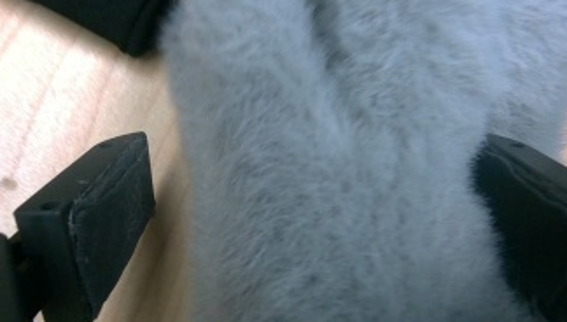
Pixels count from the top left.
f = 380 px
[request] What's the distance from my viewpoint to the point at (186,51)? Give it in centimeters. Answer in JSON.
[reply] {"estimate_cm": 10.3}
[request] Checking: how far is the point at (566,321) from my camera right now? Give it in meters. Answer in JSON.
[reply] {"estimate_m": 0.072}
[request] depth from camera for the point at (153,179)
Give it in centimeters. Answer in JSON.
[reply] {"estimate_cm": 10.5}
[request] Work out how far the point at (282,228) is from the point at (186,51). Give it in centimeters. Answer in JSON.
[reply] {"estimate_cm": 5.4}
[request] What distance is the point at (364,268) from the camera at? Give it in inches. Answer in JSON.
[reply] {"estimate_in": 3.6}
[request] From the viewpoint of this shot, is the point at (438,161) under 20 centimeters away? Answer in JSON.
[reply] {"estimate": true}
